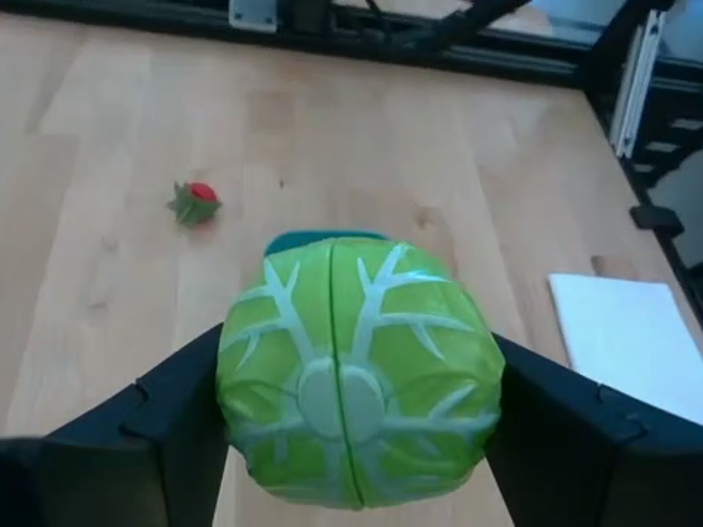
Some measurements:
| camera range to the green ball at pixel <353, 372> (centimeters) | 8 |
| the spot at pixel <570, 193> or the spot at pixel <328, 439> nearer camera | spot at pixel <328, 439> |
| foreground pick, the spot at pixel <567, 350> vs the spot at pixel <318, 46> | spot at pixel <567, 350> |
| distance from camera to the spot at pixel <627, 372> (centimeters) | 40 |
